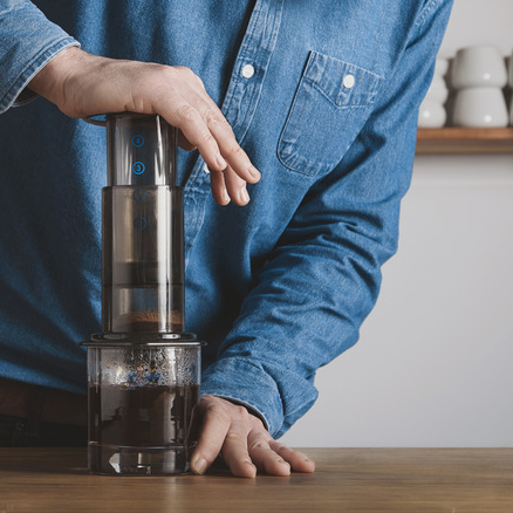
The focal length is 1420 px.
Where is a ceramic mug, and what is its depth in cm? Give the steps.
Pixel: (480, 108)
Endpoints: (453, 107), (506, 109)
Apparent size = √((506 − 453)² + (109 − 107)²) = 53 px
Real size ≈ 8.0 cm
Depth = focal length × real size / apparent size = 1420 × 8.0 / 53 = 214.3 cm
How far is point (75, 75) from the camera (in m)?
1.023
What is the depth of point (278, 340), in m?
1.208
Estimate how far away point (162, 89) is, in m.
0.983
